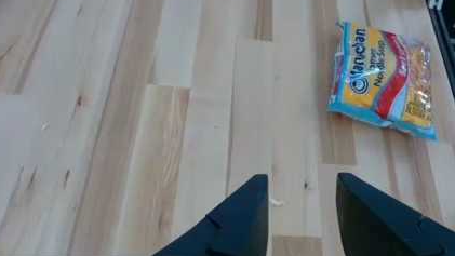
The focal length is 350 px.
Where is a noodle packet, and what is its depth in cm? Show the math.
Position in the image: (382, 71)
Endpoints: (334, 66), (431, 90)
Size in pixels = √((431 - 334)² + (90 - 66)²) = 100 px
Actual size ≈ 10.9 cm
Distance = focal length × actual size / size in pixels = 350 × 10.9 / 100 = 38.1 cm
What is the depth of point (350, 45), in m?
0.402
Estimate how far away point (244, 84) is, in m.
0.386
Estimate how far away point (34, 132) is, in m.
0.316
